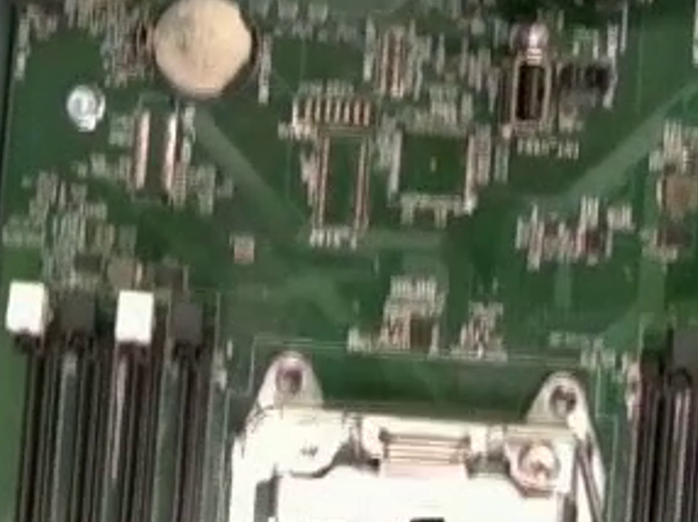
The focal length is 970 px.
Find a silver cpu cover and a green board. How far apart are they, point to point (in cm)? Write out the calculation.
Silver cpu cover: at (516, 489), depth ≈ 19.1 cm
Green board: at (359, 208), depth ≈ 19.9 cm
Difference across the image ≈ 6.3 cm
Depth difference = 19.9 - 19.1 = 0.8 cm
Straight-line distance = √(difference across the image² + depth difference²) = √(6.3² + 0.8²) = 6.4 cm
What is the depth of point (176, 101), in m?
0.200
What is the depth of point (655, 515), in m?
0.195
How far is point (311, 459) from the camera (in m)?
0.192
